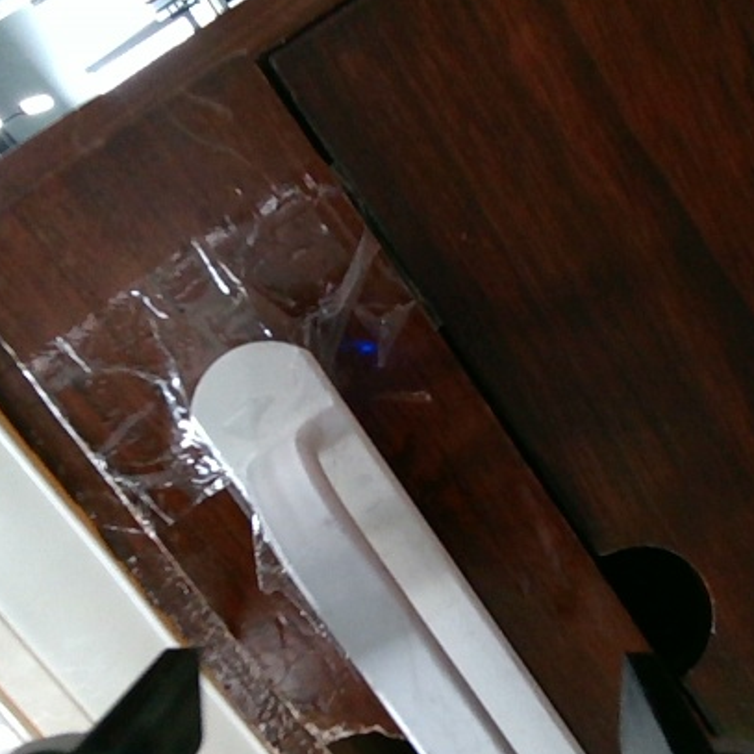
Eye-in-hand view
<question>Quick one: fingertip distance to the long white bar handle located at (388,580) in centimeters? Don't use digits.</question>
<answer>two centimetres</answer>
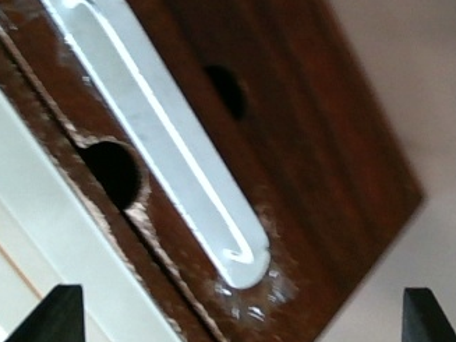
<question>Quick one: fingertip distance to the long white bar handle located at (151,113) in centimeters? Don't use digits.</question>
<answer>thirteen centimetres</answer>
